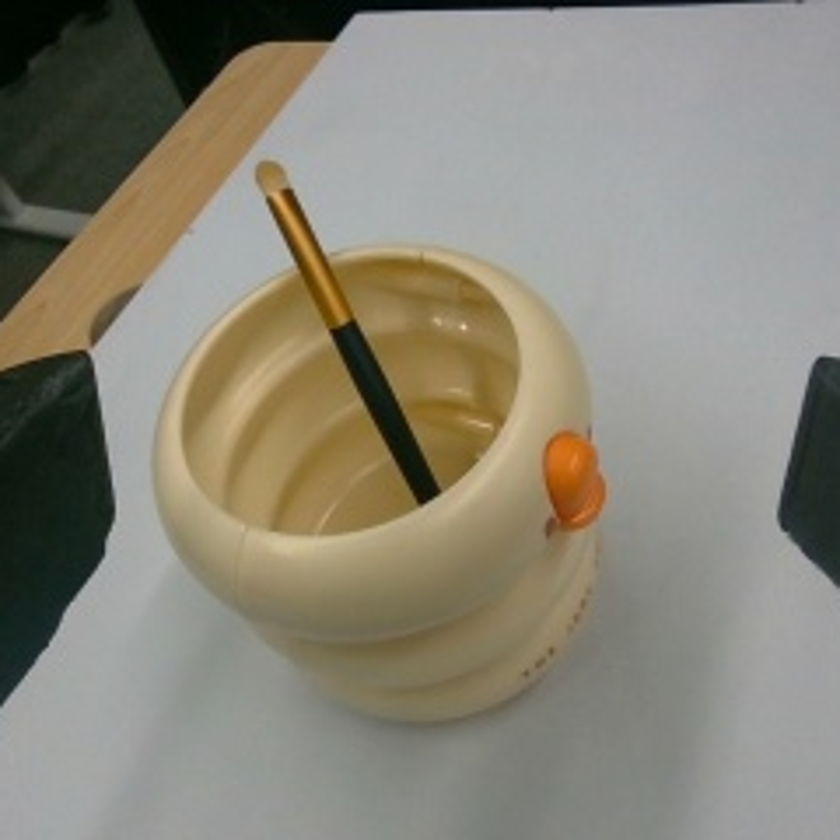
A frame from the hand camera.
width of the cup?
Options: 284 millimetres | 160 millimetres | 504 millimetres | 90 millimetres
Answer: 90 millimetres
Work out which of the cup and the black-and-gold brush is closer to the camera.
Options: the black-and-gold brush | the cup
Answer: the cup
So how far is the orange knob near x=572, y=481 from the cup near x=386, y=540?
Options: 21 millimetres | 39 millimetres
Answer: 39 millimetres
